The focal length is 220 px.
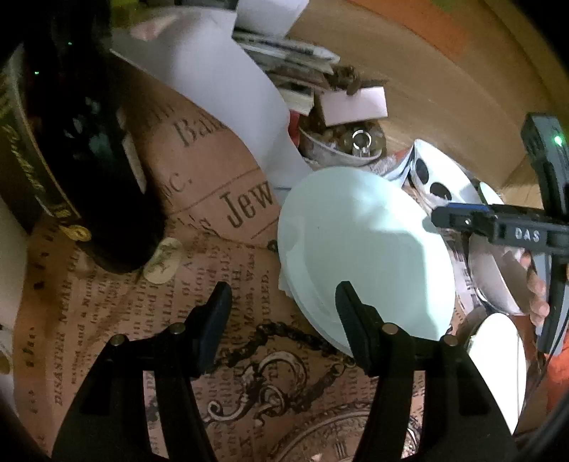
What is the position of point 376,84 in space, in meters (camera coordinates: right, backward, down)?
(0.094, -0.174, -0.148)

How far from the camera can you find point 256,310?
13.1 centimetres

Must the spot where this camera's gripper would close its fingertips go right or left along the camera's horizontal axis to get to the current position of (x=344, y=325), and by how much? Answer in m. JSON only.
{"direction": "right", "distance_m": 0.029}

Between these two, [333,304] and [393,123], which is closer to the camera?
[333,304]

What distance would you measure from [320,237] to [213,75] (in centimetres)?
14.0

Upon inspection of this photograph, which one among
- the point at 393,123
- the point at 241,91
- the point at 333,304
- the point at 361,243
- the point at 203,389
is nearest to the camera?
the point at 203,389

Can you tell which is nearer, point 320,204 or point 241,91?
point 241,91

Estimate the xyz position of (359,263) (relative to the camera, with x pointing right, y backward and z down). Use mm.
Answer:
(61, -168, 28)

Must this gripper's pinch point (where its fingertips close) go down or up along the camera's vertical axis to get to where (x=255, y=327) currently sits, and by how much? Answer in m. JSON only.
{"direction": "down", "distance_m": 0.026}

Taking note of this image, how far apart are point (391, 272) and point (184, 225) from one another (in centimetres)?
17.3

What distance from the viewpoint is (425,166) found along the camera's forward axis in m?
0.223

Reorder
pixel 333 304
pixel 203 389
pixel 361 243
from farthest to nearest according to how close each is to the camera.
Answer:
pixel 361 243 > pixel 333 304 > pixel 203 389

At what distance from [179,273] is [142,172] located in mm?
70

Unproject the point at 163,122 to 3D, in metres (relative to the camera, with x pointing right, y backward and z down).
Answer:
(-0.072, -0.105, -0.064)

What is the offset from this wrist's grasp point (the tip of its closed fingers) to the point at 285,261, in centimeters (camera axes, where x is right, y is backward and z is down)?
(0.1, -0.4, -1.5)

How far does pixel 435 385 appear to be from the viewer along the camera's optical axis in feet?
0.156

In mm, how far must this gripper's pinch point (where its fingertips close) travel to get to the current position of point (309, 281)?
20

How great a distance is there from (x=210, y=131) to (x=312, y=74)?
8.7 centimetres

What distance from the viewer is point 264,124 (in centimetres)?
13.6

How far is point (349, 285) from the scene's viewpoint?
10.5cm

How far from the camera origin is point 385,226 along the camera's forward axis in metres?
0.200

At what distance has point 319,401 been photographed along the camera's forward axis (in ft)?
0.335

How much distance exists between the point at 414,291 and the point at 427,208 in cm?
13.8

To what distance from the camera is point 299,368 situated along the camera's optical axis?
11.3 centimetres

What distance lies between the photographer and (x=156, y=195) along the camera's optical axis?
0.431 ft

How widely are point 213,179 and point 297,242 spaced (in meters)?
0.071

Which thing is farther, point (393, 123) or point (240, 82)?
point (393, 123)
